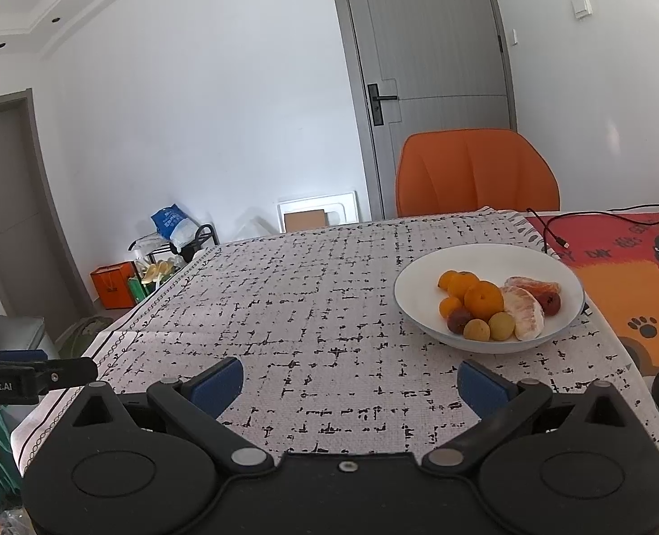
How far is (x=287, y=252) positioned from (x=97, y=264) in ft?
8.58

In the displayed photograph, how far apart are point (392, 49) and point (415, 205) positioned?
120.3 centimetres

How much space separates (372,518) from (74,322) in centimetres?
312.9

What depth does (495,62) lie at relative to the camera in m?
1.40

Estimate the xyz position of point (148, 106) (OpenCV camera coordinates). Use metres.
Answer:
(-1.201, -1.063, 1.793)

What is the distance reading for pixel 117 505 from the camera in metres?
0.04

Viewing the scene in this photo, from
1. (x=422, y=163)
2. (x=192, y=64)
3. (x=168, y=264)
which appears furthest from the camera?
(x=168, y=264)

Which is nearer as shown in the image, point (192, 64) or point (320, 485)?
point (320, 485)

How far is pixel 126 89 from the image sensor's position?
174.9 centimetres

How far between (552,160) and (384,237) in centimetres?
115.9

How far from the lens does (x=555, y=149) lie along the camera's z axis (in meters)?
1.14

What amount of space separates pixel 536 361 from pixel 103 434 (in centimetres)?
31.1

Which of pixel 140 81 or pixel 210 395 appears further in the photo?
pixel 140 81

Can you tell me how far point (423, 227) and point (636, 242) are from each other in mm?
411

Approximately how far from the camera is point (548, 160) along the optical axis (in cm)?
122.6

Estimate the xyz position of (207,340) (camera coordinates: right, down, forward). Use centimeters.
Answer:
(-15.2, 9.0, 39.3)

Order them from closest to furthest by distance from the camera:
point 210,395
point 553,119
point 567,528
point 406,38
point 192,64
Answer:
point 567,528
point 210,395
point 553,119
point 406,38
point 192,64

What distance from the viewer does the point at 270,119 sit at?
1.75 meters

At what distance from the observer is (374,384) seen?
278 millimetres

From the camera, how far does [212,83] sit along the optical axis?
1697 mm

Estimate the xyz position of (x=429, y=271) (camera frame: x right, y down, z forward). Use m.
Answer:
(0.119, 0.004, 0.392)

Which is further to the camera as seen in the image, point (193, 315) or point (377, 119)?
point (377, 119)

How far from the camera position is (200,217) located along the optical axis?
208.0 cm
